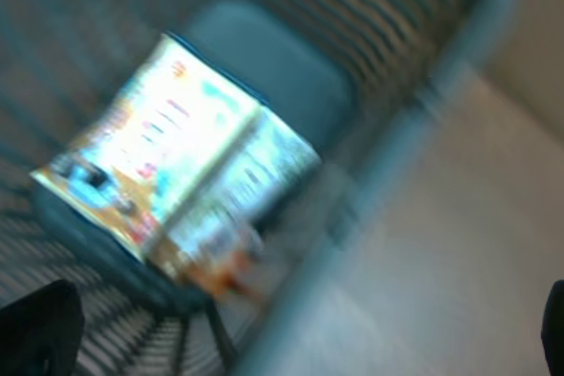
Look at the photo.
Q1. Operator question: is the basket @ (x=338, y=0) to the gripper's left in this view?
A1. nope

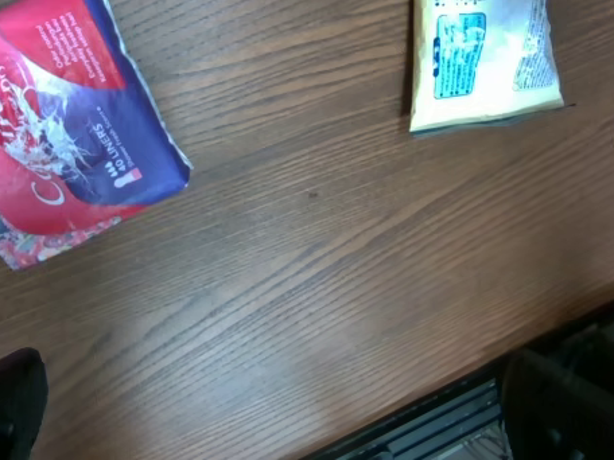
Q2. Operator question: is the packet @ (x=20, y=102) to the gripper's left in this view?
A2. yep

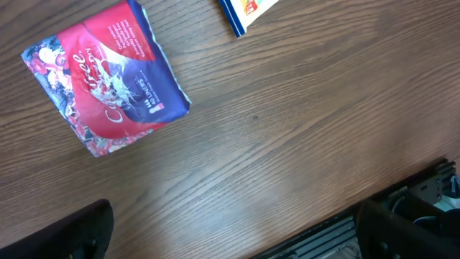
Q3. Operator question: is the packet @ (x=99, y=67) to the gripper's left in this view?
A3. yep

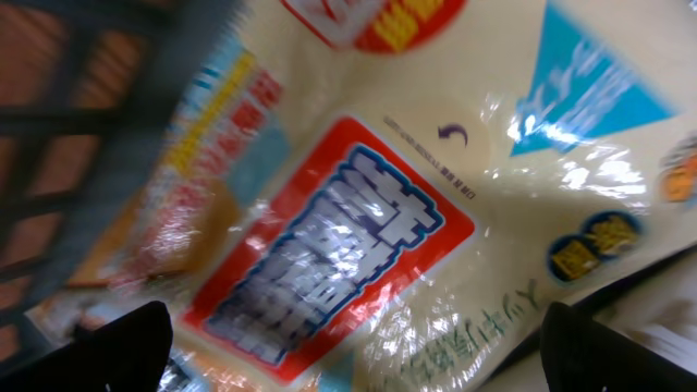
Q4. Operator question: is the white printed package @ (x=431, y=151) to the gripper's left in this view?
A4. nope

